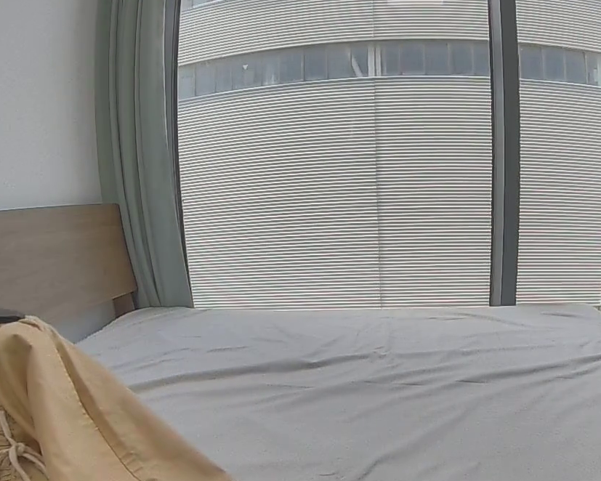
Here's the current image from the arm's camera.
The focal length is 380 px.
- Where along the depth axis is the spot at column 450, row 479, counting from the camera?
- around 0.43 m
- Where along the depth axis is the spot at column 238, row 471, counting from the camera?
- around 0.53 m
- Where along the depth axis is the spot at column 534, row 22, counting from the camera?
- around 1.24 m
